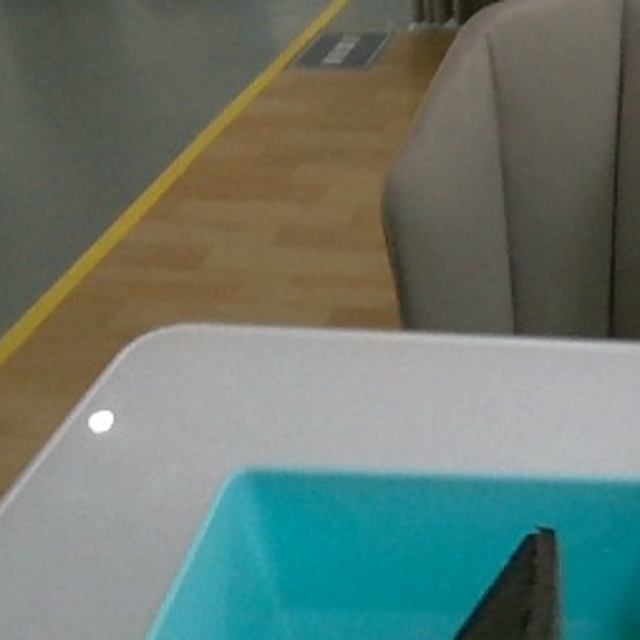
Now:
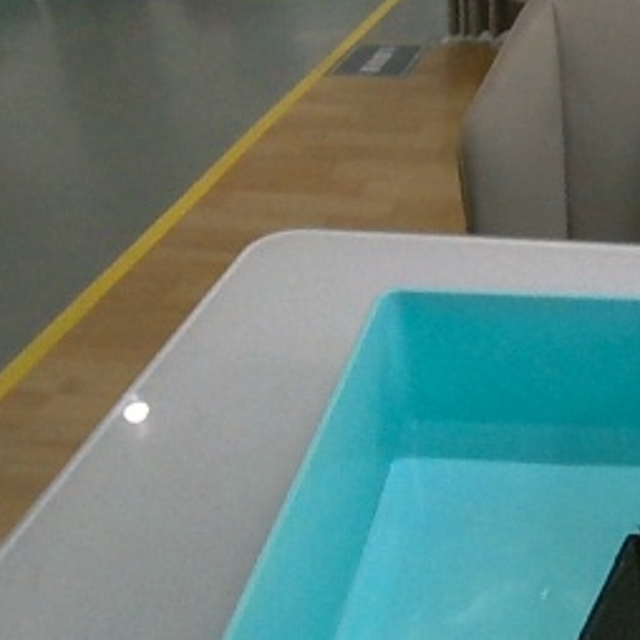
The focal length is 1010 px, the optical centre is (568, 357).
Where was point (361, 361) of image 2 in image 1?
[187, 583]
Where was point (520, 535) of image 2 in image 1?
out of view
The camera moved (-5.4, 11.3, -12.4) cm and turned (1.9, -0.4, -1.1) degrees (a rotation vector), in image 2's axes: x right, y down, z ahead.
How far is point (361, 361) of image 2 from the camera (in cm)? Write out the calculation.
Match in image 1: (187, 583)
Lens distortion: small
Corrected for the turn = (187, 583) rotated by (-1.9, 0.4, 1.1) degrees = (187, 610)
Disparity in y = 610 - 361 = 249 px
Pixels from centre = 610 - 357 = 253 px
Depth = (focal length × move down - pixels from centre × move ahead) / disparity = (1010 × 11.3 - 253 × (-12.4)) / 249 = (11413 - (-3137.2)) / 249 = 14550.2 / 249 = 58.4 cm
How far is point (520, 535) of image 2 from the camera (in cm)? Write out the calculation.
Match in image 1: out of view, so can't triangulate
Depth ≈ 59.7 cm
